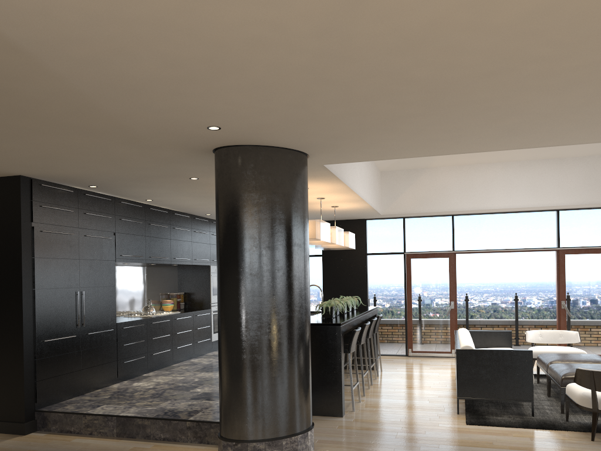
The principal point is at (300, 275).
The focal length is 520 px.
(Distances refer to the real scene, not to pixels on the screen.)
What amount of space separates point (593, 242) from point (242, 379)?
7697mm

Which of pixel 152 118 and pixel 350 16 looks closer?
pixel 350 16

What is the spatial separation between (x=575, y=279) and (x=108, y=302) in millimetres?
7877

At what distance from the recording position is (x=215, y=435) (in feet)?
16.4

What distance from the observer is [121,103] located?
130 inches

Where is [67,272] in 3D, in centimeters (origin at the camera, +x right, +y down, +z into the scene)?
(-273, -3, 608)

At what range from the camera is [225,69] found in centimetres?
280

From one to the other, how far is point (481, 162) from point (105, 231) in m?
6.40

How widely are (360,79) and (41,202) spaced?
421cm

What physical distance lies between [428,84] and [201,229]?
6788 millimetres

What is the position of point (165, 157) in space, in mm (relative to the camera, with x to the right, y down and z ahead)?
(-1250, -1090, 4787)

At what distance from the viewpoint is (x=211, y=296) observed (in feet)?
31.9

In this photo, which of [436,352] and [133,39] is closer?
[133,39]

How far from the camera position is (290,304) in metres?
4.55

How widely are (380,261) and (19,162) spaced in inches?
274

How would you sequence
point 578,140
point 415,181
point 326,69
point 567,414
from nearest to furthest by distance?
point 326,69 → point 578,140 → point 567,414 → point 415,181

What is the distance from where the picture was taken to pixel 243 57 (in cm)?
265

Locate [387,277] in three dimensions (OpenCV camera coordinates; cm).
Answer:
(174, 5, 1032)

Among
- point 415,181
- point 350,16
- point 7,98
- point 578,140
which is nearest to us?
point 350,16

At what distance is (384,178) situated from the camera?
9.72 metres

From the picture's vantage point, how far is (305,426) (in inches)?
184

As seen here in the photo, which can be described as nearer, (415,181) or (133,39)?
(133,39)

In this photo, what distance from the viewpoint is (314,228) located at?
6312 mm
